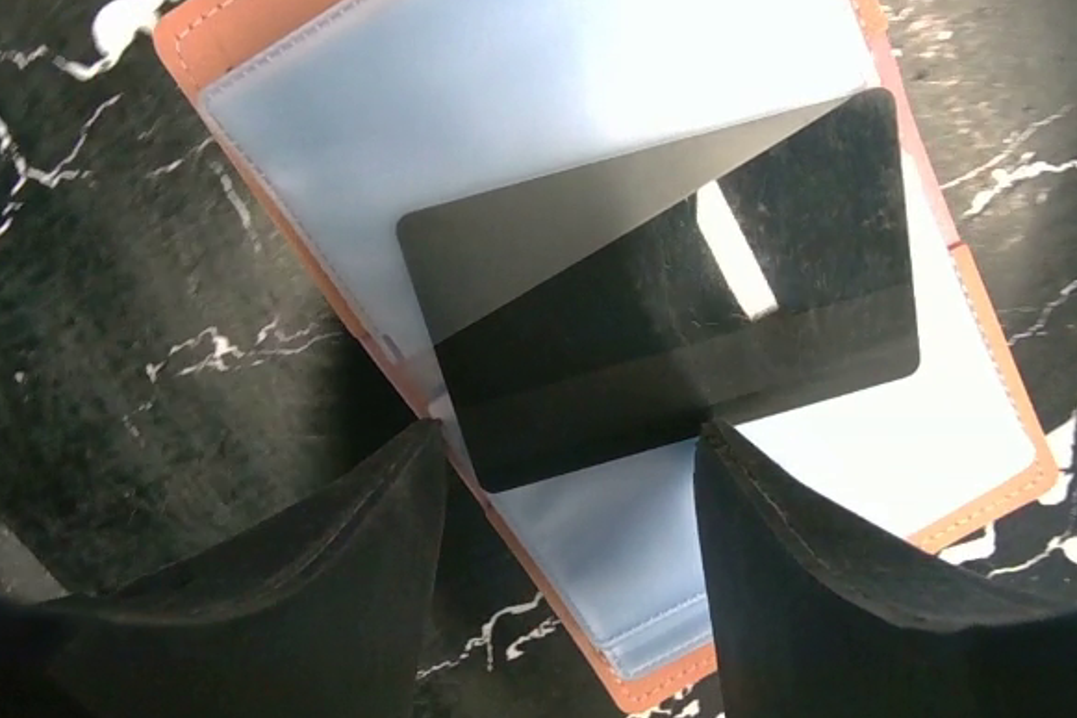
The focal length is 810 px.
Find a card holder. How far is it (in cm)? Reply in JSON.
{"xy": [371, 56], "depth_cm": 12.6}
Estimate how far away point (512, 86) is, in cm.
12.9
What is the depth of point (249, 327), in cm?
14.4
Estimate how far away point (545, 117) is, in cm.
13.1
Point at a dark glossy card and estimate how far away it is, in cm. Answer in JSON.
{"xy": [725, 314], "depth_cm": 14.3}
